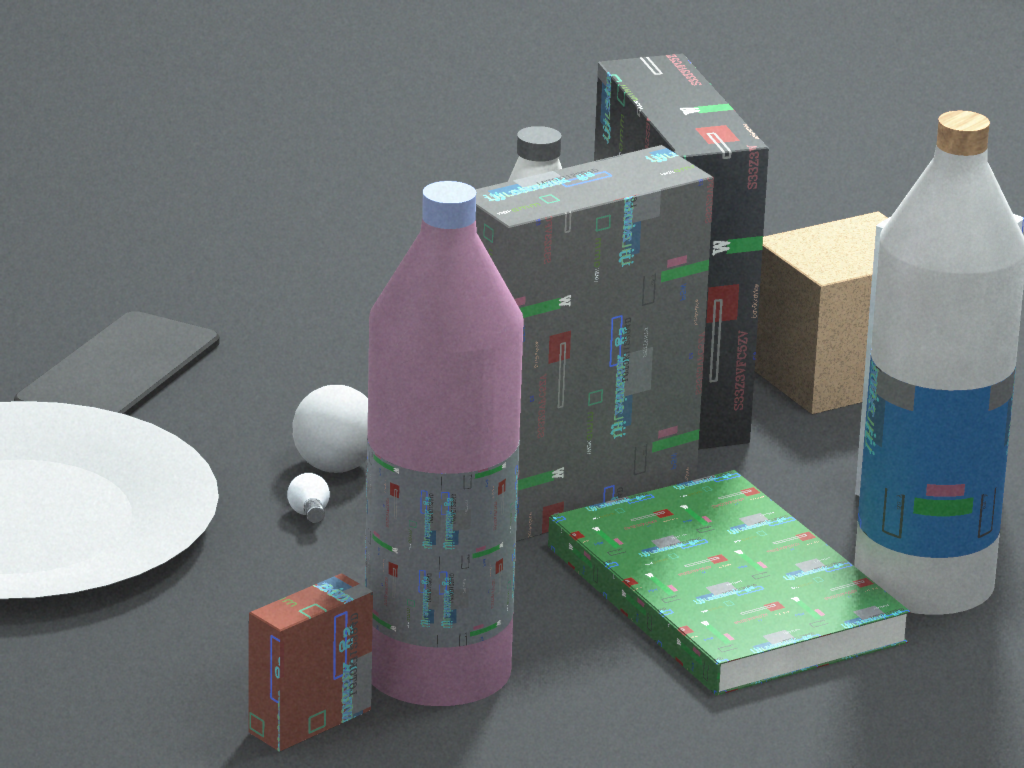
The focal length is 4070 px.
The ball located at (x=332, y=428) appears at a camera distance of 2.61 m.
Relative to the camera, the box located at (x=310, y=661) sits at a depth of 2.33 m.
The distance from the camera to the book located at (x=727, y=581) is 2.49 m.
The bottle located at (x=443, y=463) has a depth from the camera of 2.32 m.
